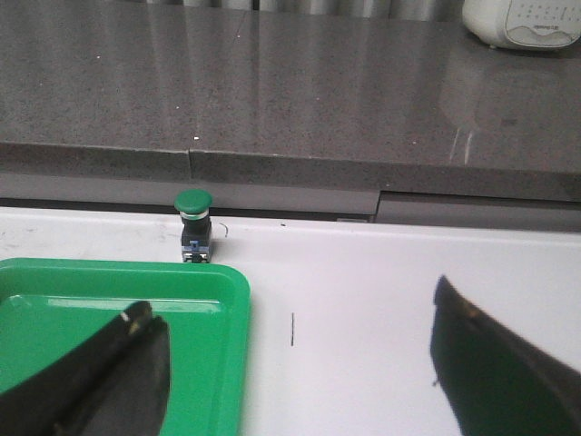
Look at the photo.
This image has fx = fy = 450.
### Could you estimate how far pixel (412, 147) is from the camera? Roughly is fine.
532mm.

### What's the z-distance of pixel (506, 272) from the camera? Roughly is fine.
506mm.

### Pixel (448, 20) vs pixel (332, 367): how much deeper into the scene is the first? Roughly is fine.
663mm.

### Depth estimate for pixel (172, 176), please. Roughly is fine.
518mm.

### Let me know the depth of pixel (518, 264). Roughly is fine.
517mm.

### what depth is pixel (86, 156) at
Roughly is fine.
502mm.

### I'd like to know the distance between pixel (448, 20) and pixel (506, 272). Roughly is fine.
765mm.

